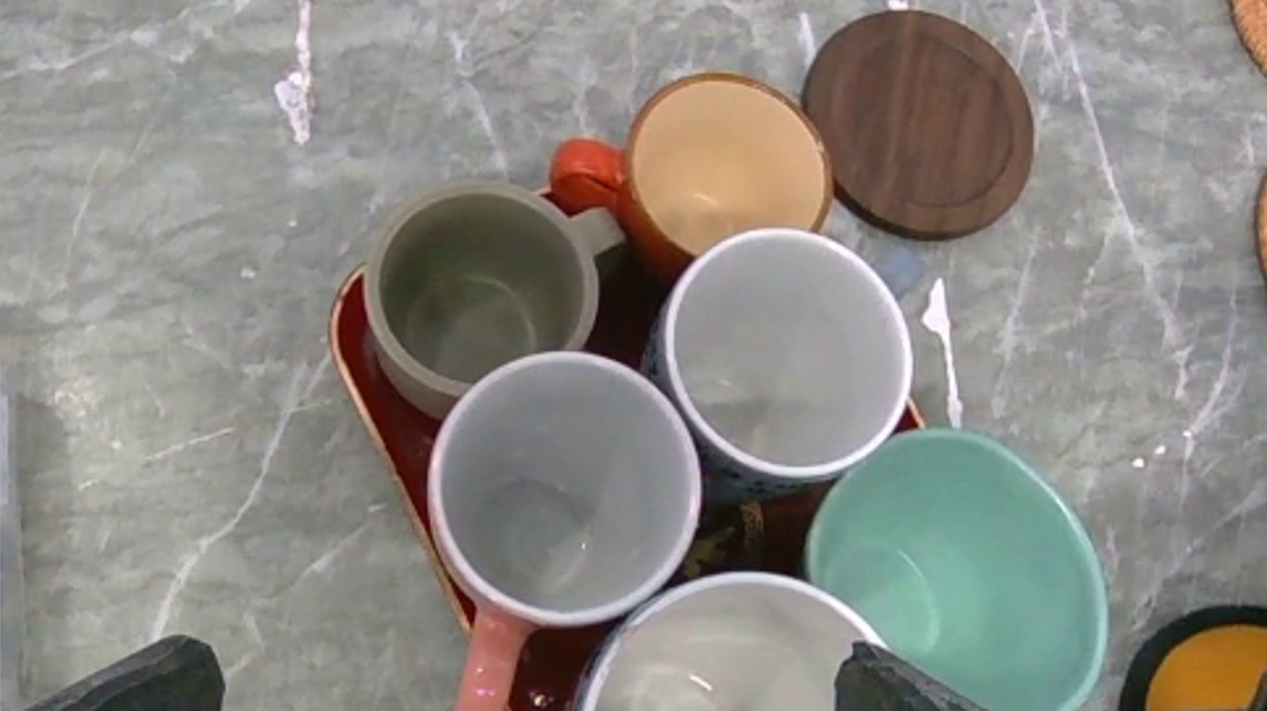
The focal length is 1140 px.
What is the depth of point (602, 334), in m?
0.36
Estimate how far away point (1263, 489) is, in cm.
41.7
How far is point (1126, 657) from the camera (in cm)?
39.7
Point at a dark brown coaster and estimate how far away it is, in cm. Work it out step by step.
Position in the image: (914, 93)
Opposite edges: (881, 13), (967, 233)
Apparent size = √((967 − 881)² + (233 − 13)²) = 236 px
True size ≈ 8.9 cm
Distance = focal length × true size ÷ apparent size = 1140 × 8.9 ÷ 236 = 43.0 cm
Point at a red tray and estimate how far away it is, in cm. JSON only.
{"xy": [751, 539], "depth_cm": 38.0}
